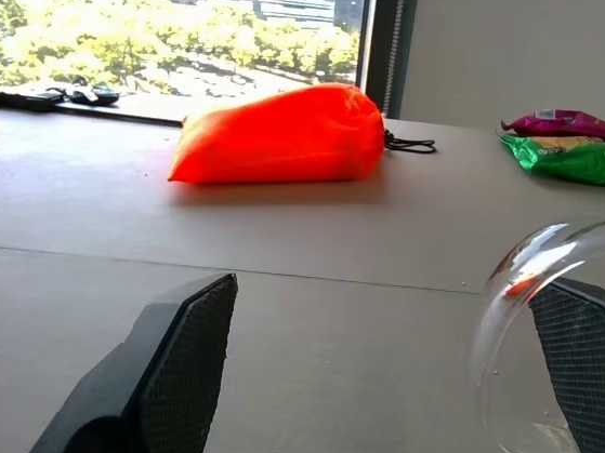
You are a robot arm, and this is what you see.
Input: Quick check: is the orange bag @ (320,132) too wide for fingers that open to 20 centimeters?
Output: no
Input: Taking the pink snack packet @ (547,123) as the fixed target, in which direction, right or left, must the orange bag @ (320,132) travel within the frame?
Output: right
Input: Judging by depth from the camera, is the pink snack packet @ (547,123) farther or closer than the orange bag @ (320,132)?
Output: farther
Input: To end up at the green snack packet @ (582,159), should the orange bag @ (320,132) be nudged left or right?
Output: right
